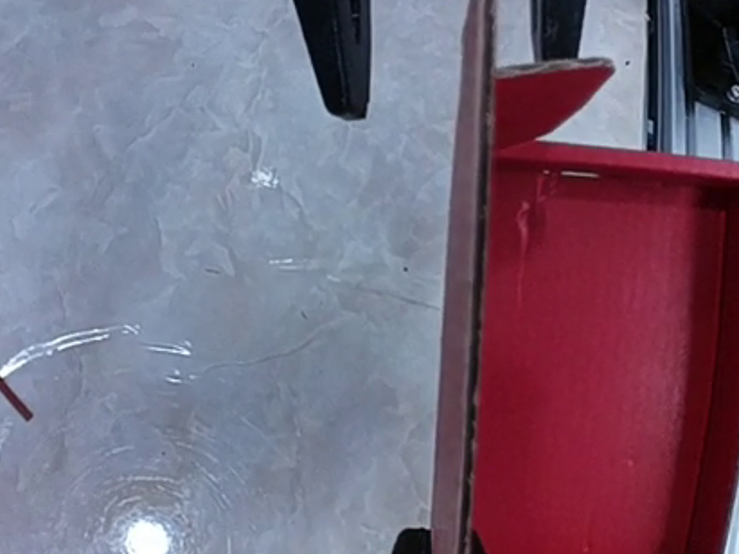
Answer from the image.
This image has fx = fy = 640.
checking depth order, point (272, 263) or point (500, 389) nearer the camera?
point (500, 389)

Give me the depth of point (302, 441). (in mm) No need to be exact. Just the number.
278

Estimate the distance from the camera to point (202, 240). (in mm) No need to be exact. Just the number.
305

